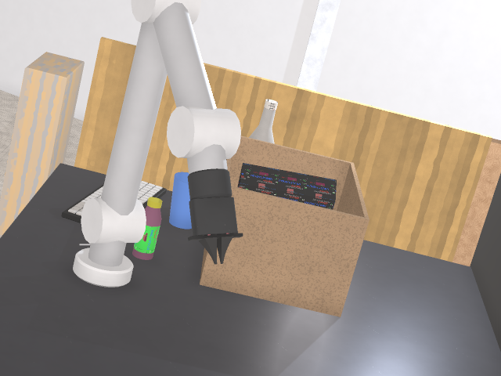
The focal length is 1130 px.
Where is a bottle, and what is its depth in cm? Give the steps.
Location: (151, 232)
Edges: (141, 259), (156, 197)
Span in the image = sqrt((156 - 141)**2 + (259 - 197)**2) = 64 px
Physical span ~ 13.4 cm
Depth = focal length * physical span / span in the image = 1130 * 13.4 / 64 = 236.6 cm
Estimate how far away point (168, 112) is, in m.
3.087
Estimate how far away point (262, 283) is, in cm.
231.0
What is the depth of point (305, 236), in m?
2.277
